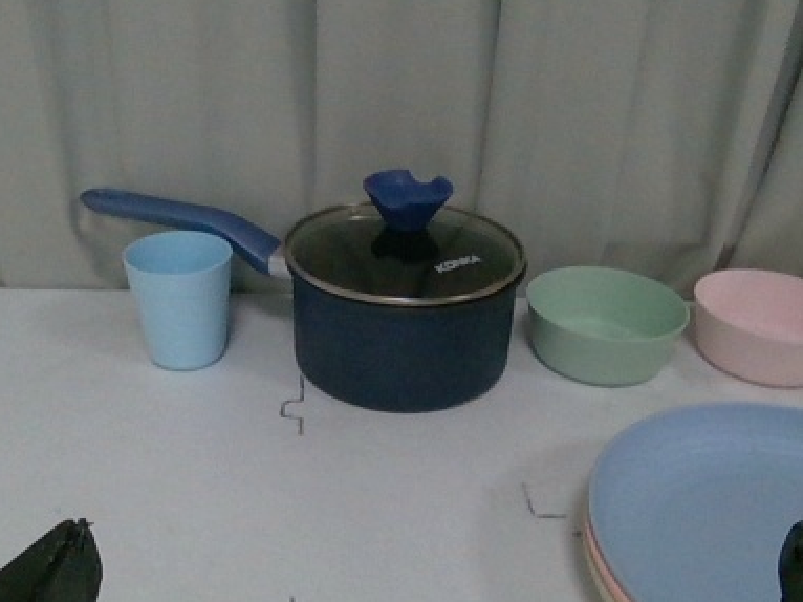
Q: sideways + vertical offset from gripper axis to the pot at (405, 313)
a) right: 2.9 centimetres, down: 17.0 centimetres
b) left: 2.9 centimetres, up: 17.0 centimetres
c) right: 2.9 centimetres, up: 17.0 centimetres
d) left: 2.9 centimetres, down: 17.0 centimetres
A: a
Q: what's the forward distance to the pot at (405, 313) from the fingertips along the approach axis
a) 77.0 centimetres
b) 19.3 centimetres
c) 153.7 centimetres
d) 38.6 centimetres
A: d
